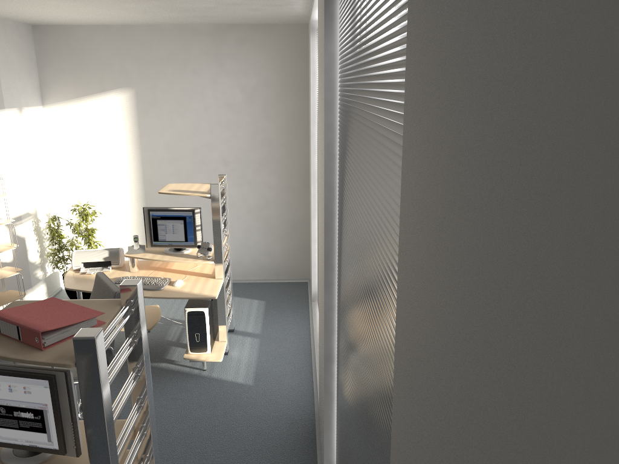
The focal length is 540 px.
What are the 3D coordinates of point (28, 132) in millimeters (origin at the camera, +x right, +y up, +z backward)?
(-2993, 1067, -5715)

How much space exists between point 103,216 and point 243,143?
1.90 meters

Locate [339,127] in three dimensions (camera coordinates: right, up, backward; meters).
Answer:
(0.14, 0.50, -2.57)

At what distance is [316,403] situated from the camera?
159 inches

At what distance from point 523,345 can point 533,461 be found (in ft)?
0.20

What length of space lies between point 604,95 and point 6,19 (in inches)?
249

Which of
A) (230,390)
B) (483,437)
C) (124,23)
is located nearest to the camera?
(483,437)

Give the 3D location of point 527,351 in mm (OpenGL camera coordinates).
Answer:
(121, -66, -298)

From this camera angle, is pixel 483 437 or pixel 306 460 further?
pixel 306 460

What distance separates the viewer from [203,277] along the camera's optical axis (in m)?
4.68

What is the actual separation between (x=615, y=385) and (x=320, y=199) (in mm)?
3034

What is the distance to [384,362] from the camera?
125 cm

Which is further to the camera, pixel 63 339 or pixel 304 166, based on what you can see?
pixel 304 166

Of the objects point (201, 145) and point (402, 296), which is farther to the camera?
point (201, 145)

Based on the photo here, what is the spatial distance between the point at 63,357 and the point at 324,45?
5.67ft

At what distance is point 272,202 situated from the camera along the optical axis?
20.9 feet

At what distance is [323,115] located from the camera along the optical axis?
8.69 ft

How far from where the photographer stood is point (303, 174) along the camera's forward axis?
630cm

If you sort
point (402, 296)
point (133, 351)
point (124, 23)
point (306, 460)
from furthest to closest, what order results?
1. point (124, 23)
2. point (306, 460)
3. point (133, 351)
4. point (402, 296)

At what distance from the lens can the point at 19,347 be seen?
185cm

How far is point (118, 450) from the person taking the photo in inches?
79.9

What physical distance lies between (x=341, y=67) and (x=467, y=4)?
2.03 m

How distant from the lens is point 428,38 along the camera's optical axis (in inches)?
20.2
